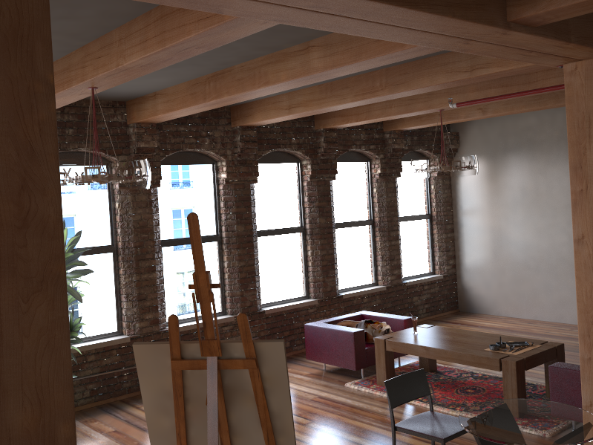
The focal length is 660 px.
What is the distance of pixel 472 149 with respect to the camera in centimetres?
1121

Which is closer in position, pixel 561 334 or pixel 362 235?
pixel 561 334

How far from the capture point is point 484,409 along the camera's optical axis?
3765mm

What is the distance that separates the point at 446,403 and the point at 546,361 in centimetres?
106

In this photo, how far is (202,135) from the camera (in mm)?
8180

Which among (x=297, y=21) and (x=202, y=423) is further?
(x=297, y=21)

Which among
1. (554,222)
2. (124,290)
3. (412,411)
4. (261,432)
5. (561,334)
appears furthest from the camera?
(554,222)

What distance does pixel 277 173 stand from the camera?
30.4 feet

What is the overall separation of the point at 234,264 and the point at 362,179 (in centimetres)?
289

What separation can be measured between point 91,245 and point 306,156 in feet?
10.9

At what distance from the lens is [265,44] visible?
16.9 feet

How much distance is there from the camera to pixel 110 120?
24.2 ft

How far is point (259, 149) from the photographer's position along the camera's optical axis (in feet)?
28.8

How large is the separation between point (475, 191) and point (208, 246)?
200 inches

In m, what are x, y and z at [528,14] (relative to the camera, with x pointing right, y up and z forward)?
(1.31, 1.18, 3.72)

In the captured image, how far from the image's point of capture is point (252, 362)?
288cm

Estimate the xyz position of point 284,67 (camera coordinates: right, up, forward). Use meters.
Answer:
(-0.10, 1.26, 5.35)

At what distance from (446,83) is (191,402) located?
4050mm

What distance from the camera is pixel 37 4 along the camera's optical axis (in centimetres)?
218

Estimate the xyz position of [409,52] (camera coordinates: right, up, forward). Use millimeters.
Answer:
(775, 1168, 4502)

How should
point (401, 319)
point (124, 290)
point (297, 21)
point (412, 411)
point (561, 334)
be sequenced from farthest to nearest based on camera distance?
point (561, 334) → point (401, 319) → point (124, 290) → point (412, 411) → point (297, 21)

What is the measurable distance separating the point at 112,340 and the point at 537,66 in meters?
5.23

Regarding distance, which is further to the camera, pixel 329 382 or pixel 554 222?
pixel 554 222
